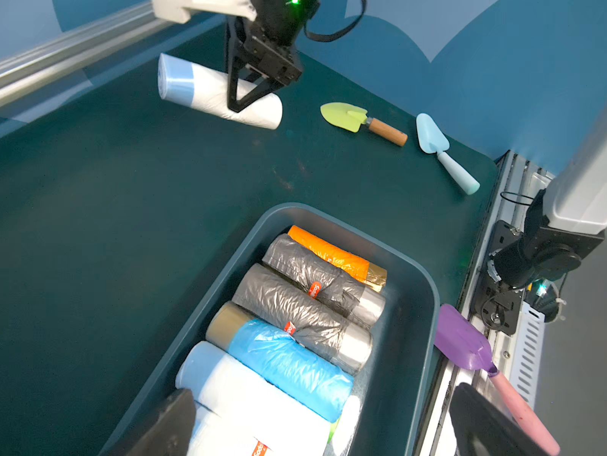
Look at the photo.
**Question:** I need to know: is the point at x=42, y=353 nearer the camera than the point at x=361, y=214 is?
**Answer:** Yes.

**Question:** From the camera's point of view, which is nearer: the point at x=561, y=110 or the point at x=20, y=191?
**Answer:** The point at x=20, y=191.

**Question:** what depth is the point at x=376, y=339 at
**Answer:** 0.341 metres.

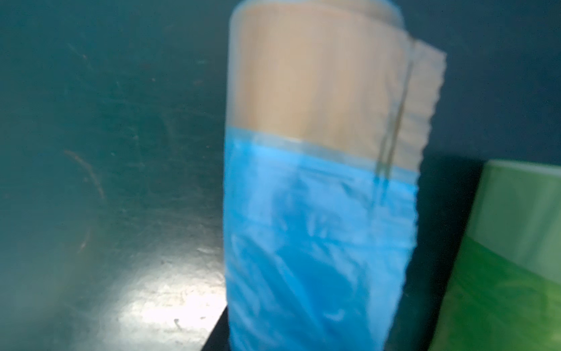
**Question:** what depth is the point at x=139, y=129 at
**Answer:** 0.089 metres.

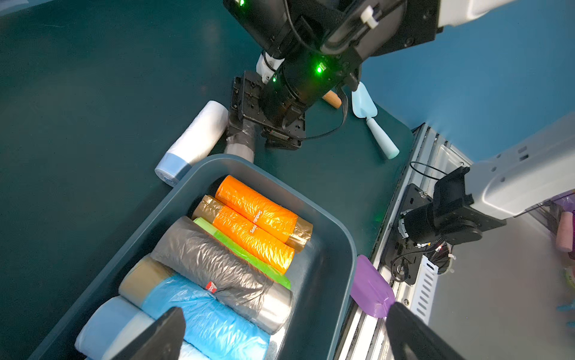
**Question:** what depth is the point at x=513, y=89 at
**Answer:** 0.428 metres.

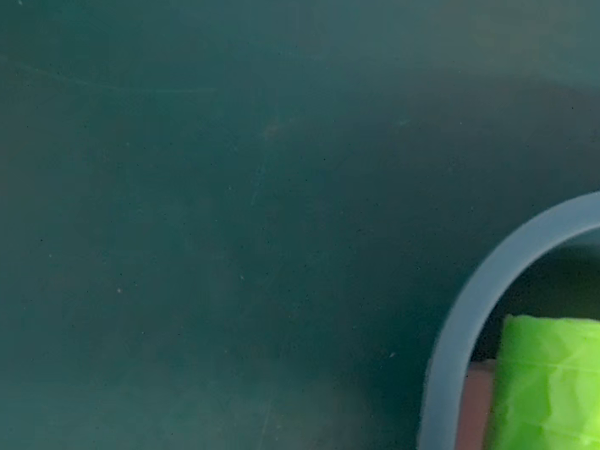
**Question:** what depth is the point at x=41, y=68 at
**Answer:** 0.209 metres.

